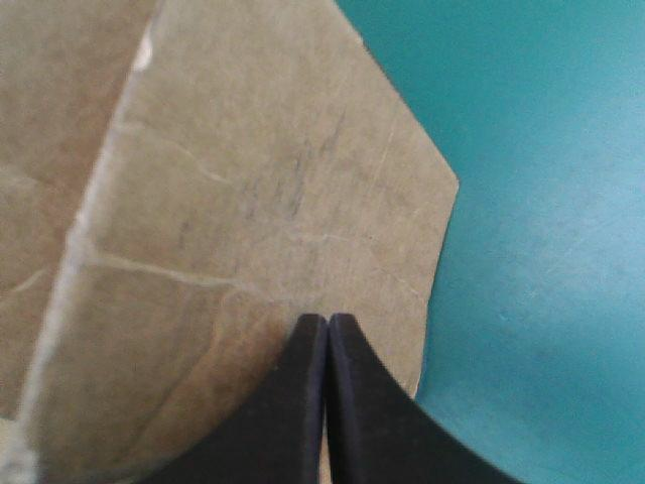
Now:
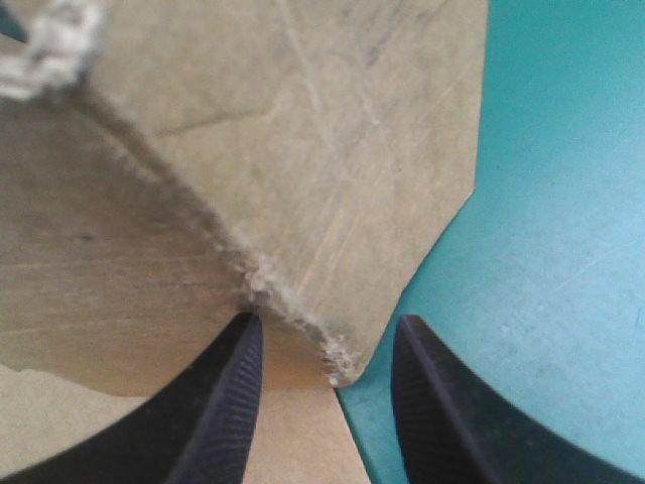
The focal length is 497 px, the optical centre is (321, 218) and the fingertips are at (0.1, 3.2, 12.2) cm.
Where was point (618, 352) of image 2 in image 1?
[612, 328]
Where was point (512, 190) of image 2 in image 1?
[494, 177]
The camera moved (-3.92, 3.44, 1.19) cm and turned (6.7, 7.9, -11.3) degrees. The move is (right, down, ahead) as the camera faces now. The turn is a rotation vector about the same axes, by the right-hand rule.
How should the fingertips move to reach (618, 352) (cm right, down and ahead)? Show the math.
In image 1: (612, 328)
Lens distortion: small
With the camera's turn undone = (612, 328) rotated by (-6.7, -7.9, 11.3) degrees = (504, 429)
Parallax in x = 504 - 618 = -114 px
Pixels from centre = 504 - 321 = 183 px
Depth = (focal length * move right - pixels from centre * move ahead) / parallax = (497 * (-3.92) - 183 * 1.19) / (-114) = (-1948.24 - 217.77) / (-114) = -2166.01 / (-114) = 19.0 cm
Right of the camera ~ 11.2 cm
Down from the camera ~ 5.1 cm
From the fingertips = (right, down, depth) - fingertips = (11.2, 5.1, 19.0) - (0.1, 3.2, 12.2) = (11.1, 1.9, 6.8) cm
Between the fingers? no
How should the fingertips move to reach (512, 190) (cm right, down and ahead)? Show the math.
In image 1: (494, 177)
Lens distortion: small
With the camera's turn undone = (494, 177) rotated by (-6.7, -7.9, 11.3) degrees = (420, 262)
Parallax in x = 420 - 512 = -92 px
Pixels from centre = 420 - 321 = 99 px
Depth = (focal length * move right - pixels from centre * move ahead) / parallax = (497 * (-3.92) - 99 * 1.19) / (-92) = (-1948.24 - 117.81) / (-92) = -2066.05 / (-92) = 22.5 cm
Right of the camera = (x - centre x) * depth / focal length = (512 - 321) * 22.5 / 497 = 8.6 cm
Down from the camera = (y - centre y) * depth / focal length = (190 - 218) * 22.5 / 497 = -1.3 cm
From the fingertips = (right, down, depth) - fingertips = (8.6, -1.3, 22.5) - (0.1, 3.2, 12.2) = (8.5, -4.5, 10.3) cm
Between the fingers? no
